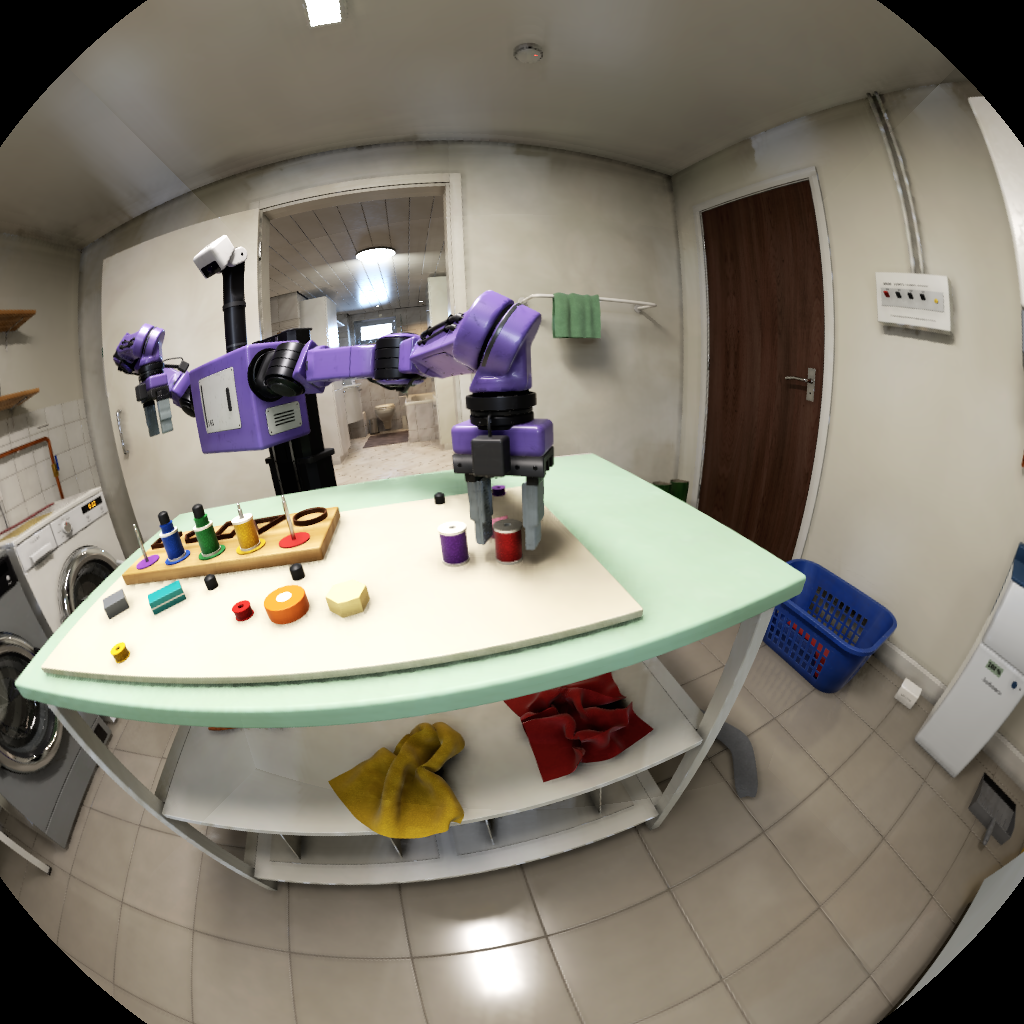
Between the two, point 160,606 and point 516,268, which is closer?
point 160,606

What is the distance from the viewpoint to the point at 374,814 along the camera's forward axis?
1.348 ft

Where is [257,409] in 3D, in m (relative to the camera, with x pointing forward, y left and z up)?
(0.684, 0.560, 0.226)

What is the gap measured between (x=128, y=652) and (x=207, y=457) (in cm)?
170.2

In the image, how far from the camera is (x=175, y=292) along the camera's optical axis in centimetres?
109.4

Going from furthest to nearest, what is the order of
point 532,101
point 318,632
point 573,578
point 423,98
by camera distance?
point 532,101
point 423,98
point 573,578
point 318,632

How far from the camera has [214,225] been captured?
1.054 metres

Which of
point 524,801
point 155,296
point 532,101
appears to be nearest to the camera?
point 524,801

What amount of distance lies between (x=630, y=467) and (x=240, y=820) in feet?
7.783

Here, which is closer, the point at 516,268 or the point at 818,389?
the point at 818,389

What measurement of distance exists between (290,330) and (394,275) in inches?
145.84

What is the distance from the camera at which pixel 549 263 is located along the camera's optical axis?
5.564ft

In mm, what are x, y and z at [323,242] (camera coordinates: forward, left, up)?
(2190, 1480, 2116)

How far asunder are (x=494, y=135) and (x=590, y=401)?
1.632 m

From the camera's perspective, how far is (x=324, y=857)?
0.527m

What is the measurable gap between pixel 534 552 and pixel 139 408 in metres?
2.115

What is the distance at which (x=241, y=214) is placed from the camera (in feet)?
3.606

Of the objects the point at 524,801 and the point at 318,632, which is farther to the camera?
the point at 524,801

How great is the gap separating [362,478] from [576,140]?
346.4 cm

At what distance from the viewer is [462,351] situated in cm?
32.2

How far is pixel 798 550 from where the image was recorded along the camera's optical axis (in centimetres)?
145.5

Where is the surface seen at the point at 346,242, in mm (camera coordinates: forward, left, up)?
(2316, 1336, 2176)

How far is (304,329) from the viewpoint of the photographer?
2.747ft
